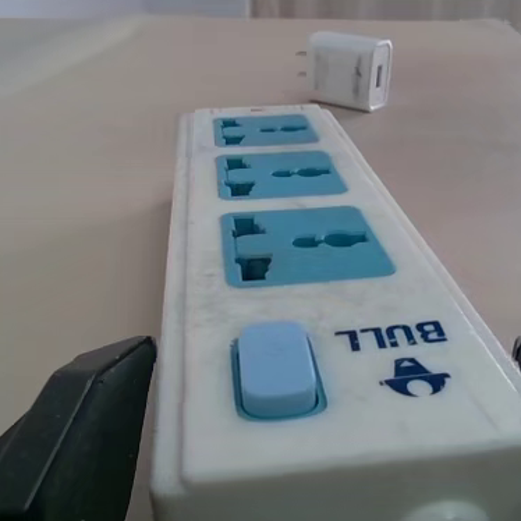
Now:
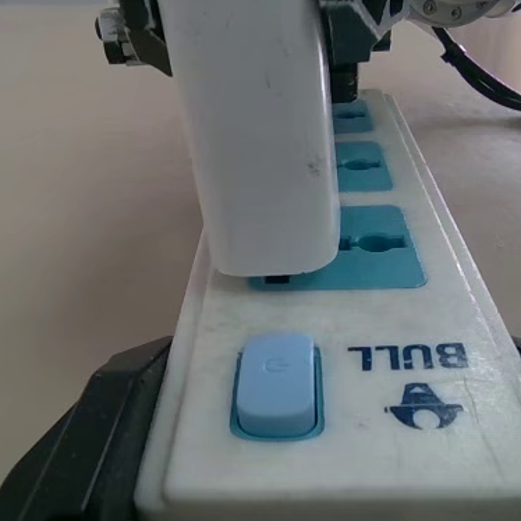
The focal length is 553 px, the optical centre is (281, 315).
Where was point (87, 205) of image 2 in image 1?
hidden
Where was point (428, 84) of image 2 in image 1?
out of view
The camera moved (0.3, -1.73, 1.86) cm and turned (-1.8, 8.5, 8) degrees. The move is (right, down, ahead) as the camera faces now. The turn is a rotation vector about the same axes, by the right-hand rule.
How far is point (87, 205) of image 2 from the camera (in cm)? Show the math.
Same point in image 1: hidden, so can't triangulate
Estimated depth ≈ 20.5 cm
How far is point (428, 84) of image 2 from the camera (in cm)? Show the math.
Same point in image 1: out of view, so can't triangulate
Estimated depth ≈ 32.0 cm
